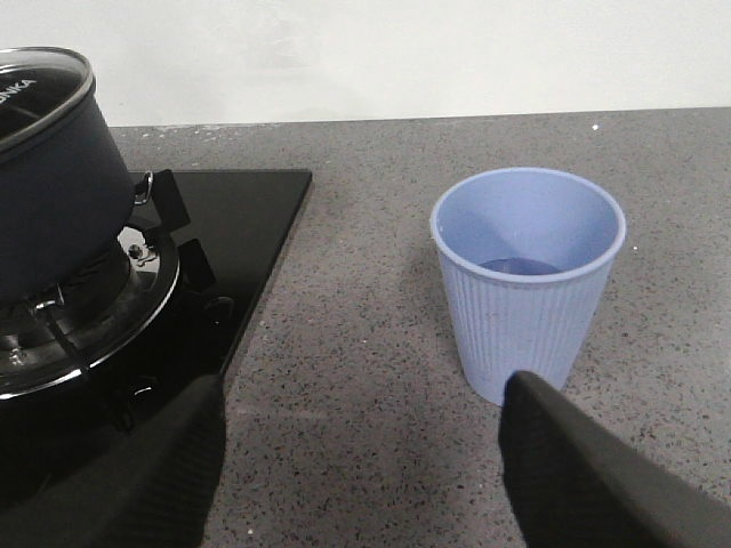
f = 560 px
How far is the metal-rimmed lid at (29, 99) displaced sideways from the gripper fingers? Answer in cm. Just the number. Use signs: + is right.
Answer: -17.4
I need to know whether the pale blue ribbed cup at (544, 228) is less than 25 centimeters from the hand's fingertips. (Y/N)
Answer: Y.
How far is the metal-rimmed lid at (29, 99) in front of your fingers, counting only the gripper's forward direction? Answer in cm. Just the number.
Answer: 20.6
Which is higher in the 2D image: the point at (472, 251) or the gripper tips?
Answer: The point at (472, 251).
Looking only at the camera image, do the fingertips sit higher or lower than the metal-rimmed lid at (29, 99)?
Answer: Lower.
